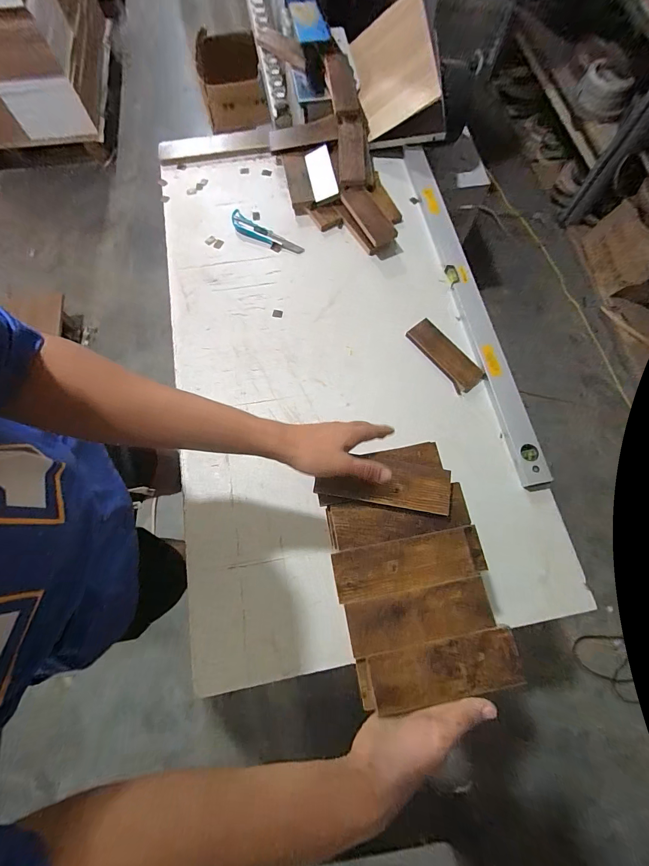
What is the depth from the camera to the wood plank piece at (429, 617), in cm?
41.3
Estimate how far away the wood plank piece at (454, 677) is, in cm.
39.5
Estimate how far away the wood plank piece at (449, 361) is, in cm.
73.8
